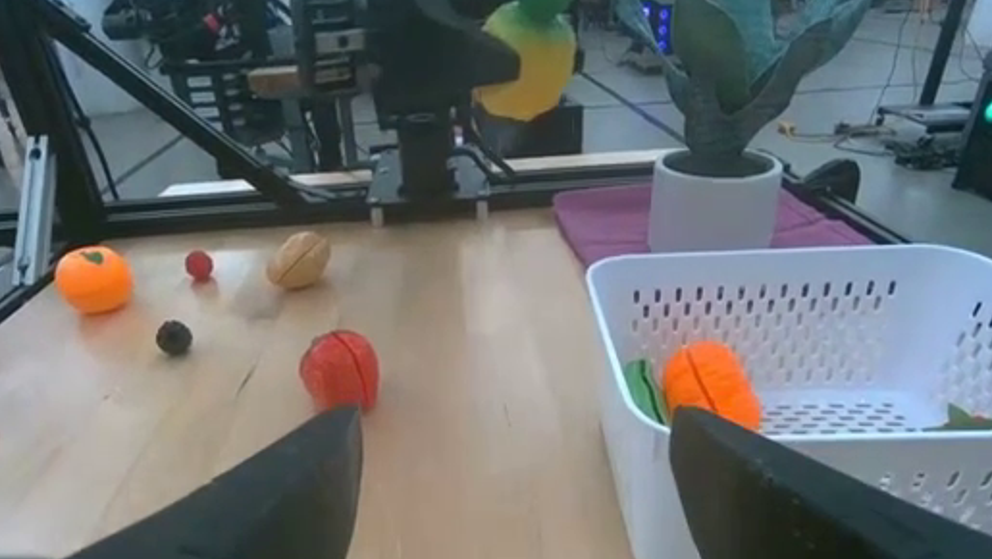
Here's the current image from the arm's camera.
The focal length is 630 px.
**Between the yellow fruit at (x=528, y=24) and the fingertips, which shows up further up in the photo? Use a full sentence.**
The yellow fruit at (x=528, y=24) is further up in the photo.

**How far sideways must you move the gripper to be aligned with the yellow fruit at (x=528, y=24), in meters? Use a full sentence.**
The lateral move that lines the hand up with the yellow fruit at (x=528, y=24) is 0.019 meters to the right.

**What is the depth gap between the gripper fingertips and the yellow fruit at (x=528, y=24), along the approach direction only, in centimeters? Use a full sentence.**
In the pointing direction, the distance still to close between the jaws and the yellow fruit at (x=528, y=24) is 22.8 centimeters.

